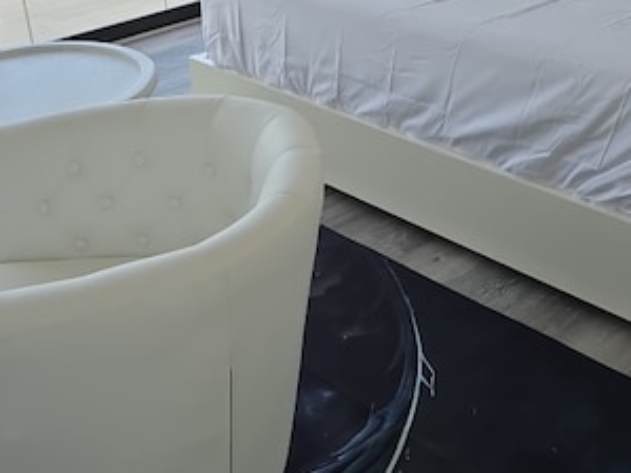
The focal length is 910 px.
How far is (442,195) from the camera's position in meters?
2.44

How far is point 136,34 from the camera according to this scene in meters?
4.27

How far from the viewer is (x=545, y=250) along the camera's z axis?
225cm

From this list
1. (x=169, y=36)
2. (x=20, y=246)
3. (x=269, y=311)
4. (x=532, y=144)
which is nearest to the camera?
(x=269, y=311)

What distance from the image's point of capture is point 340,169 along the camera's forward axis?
270 cm

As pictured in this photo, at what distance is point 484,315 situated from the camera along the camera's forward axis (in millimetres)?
2247

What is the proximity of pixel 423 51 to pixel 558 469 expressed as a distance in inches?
42.1

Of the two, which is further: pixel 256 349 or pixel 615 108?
pixel 615 108

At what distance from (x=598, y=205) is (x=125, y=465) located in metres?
1.29

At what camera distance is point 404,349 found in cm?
216

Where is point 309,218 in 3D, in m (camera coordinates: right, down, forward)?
(-0.01, -0.03, 1.29)

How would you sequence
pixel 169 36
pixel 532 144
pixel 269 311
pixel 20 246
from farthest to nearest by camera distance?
1. pixel 169 36
2. pixel 532 144
3. pixel 20 246
4. pixel 269 311

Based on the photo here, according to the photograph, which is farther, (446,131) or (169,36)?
(169,36)

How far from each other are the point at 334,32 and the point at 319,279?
2.23 feet

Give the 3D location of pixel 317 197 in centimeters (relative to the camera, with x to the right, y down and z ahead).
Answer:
(0, -6, 132)

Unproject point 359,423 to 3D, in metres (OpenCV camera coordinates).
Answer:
(0.09, 0.40, 1.95)

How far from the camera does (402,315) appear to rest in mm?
2273

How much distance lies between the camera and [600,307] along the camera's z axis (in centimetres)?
221

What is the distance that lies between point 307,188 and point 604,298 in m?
1.14

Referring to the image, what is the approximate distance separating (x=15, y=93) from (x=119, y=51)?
316mm

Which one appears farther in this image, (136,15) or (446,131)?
(136,15)

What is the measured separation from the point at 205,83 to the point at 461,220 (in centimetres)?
105

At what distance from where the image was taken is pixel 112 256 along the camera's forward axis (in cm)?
173
